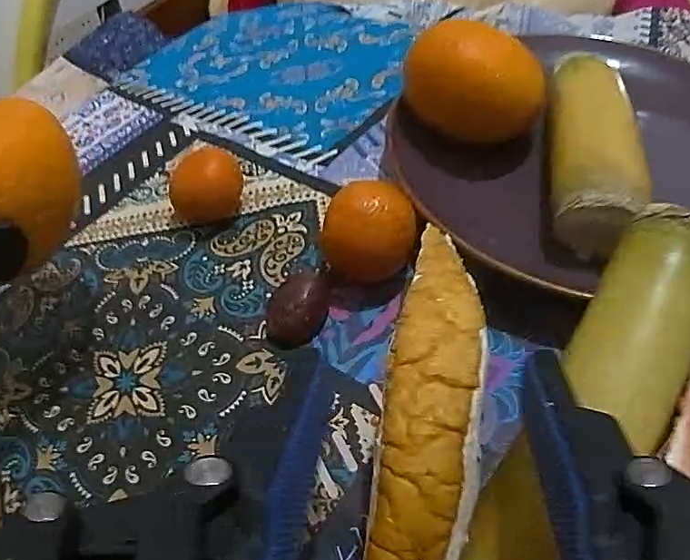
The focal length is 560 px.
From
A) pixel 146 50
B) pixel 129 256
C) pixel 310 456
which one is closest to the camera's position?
pixel 310 456

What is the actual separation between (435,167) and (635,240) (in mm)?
106

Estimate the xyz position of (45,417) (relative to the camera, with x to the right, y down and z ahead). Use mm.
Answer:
(-110, 51, 181)

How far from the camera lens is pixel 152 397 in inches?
7.28

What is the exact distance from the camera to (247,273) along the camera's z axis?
218mm

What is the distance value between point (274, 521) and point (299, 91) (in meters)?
0.268

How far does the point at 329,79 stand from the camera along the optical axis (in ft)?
1.009

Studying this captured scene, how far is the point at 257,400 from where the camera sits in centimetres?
18.0

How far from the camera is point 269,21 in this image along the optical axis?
0.366 meters

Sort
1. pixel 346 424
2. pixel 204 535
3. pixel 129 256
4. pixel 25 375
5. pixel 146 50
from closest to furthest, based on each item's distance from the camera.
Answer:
pixel 204 535 < pixel 346 424 < pixel 25 375 < pixel 129 256 < pixel 146 50

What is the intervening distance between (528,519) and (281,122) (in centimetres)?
23.1

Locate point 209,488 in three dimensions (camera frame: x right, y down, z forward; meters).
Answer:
(-0.020, 0.030, 0.077)

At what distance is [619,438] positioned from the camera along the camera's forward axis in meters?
0.083

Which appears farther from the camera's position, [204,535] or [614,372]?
[614,372]

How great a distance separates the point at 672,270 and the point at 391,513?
3.63 inches

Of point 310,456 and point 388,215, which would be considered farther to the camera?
point 388,215

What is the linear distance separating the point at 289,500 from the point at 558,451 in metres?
0.044

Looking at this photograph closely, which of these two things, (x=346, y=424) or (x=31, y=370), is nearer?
(x=346, y=424)

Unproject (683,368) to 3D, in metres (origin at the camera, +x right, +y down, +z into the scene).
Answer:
(0.083, 0.024, 0.120)

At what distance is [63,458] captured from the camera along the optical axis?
0.555 ft

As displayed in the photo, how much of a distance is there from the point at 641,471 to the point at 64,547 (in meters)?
0.083

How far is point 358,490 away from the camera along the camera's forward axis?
6.15 inches

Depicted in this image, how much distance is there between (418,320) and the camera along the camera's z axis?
0.129 metres
